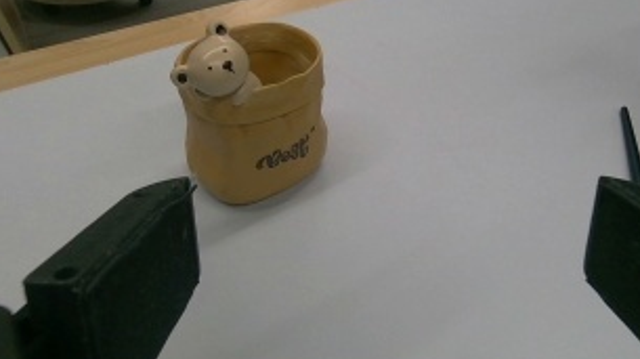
Query: Tell me the distance from the viewpoint to the tan bear pot. Use m.
Result: roughly 0.224m
Query: Width of the tan bear pot please. Use m.
Result: roughly 0.073m
Query: The tan bear pot length in m?
Result: roughly 0.102m
Query: Please tell me the depth of the brush handle as seen from the camera. Use m.
Result: roughly 0.308m
